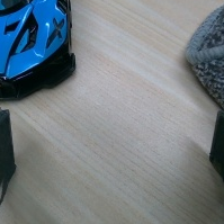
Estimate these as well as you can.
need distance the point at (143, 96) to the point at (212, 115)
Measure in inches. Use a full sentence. The actual distance between the point at (143, 96) and the point at (212, 115) is close to 1.3 inches.
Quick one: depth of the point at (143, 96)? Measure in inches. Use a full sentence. In this image, the depth of the point at (143, 96) is roughly 4.6 inches.
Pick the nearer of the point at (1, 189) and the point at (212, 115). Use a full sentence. The nearer to the camera, of the point at (1, 189) and the point at (212, 115), is the point at (1, 189).
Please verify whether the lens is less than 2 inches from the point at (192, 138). No.
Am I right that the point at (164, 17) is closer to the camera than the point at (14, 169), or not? No.
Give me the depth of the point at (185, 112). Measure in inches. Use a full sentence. By my estimate, the point at (185, 112) is 4.5 inches from the camera.
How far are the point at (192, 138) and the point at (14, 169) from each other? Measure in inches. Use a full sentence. The Euclidean distance from the point at (192, 138) to the point at (14, 169) measures 3.0 inches.
